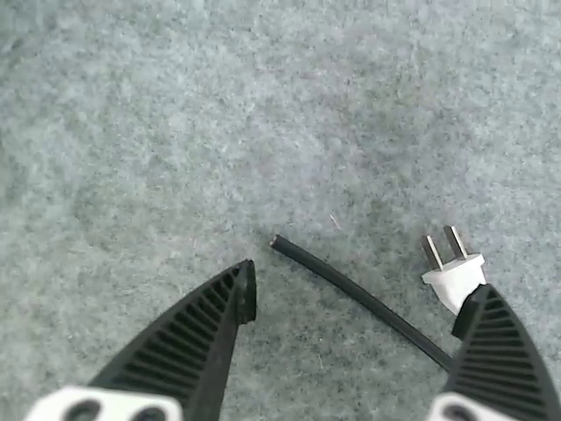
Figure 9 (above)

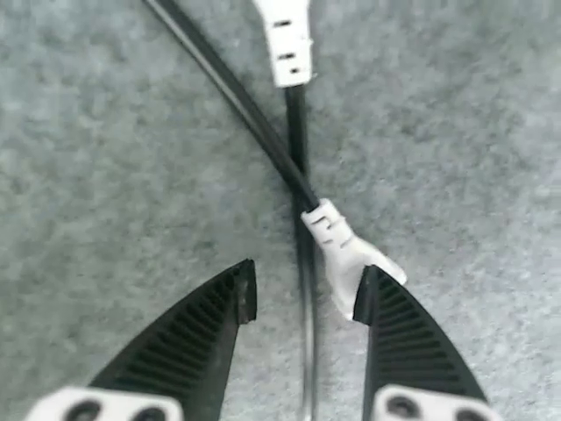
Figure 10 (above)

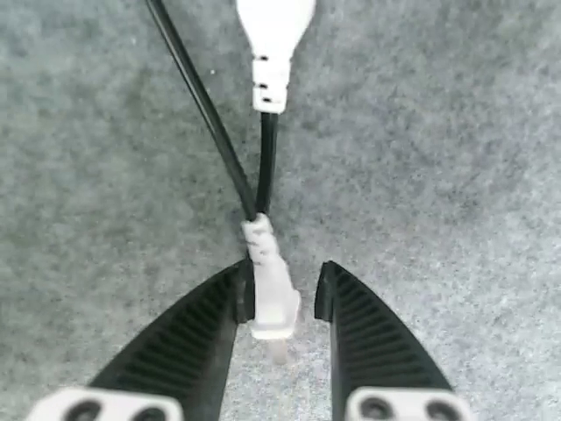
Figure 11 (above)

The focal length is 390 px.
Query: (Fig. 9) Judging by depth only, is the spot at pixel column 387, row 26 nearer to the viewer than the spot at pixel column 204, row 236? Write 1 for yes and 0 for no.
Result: 0
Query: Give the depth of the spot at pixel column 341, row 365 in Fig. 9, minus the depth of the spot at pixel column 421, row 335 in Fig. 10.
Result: 59 mm
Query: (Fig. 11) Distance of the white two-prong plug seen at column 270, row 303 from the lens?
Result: 130 mm
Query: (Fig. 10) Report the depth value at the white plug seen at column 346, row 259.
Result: 123 mm
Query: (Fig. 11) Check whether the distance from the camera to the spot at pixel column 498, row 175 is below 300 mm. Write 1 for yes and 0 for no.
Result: 1
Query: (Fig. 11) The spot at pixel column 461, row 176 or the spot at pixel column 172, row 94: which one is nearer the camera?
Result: the spot at pixel column 172, row 94
